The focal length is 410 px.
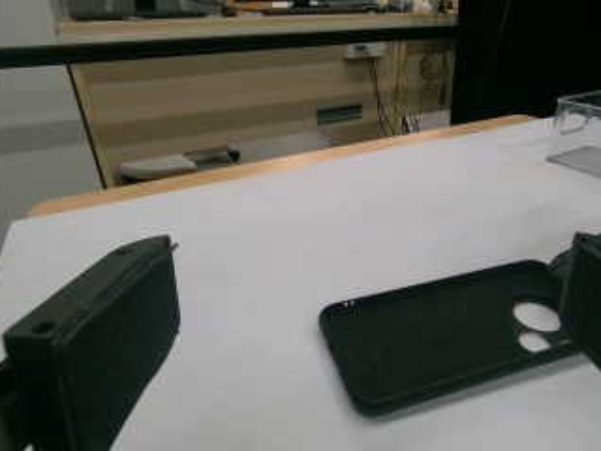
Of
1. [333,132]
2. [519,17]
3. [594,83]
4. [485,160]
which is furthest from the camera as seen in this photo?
[333,132]

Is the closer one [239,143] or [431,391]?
[431,391]

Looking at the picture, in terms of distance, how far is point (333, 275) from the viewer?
294 mm

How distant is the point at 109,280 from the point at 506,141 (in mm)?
576

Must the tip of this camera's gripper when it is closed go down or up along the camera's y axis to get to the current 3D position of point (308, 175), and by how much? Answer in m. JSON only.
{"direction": "up", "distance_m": 0.063}

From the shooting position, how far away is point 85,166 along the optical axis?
134.0 cm

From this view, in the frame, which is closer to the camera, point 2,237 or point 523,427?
point 523,427

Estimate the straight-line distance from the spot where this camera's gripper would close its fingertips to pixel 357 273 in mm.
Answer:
185

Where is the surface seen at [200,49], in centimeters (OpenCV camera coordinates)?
(-25.7, -45.2, 106.4)

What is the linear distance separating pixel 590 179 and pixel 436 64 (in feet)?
4.91

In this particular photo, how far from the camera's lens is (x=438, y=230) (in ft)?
1.12

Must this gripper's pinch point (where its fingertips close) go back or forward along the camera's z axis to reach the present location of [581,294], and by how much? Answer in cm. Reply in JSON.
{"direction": "back", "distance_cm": 3.3}

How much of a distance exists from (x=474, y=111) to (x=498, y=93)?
0.13 metres

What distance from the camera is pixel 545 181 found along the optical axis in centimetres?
42.3

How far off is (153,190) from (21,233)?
5.93 inches

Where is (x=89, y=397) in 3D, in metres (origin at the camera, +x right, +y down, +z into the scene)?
(-0.032, 0.026, 0.063)

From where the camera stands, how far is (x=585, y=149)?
43.1cm

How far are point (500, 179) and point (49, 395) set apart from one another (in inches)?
18.00

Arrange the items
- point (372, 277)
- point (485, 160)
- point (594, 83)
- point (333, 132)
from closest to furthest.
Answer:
point (372, 277), point (485, 160), point (594, 83), point (333, 132)

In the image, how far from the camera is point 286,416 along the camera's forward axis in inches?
7.71

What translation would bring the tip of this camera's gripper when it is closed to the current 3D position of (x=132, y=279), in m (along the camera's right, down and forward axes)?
(-0.047, 0.002, -0.036)

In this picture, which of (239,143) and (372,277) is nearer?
(372,277)

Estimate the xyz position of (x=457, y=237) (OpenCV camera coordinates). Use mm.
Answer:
(130, 10, 330)

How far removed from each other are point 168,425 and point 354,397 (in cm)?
8.9

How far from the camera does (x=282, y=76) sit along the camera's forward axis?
58.89 inches

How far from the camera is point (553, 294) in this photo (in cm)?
25.7

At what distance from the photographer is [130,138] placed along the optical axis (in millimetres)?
1388
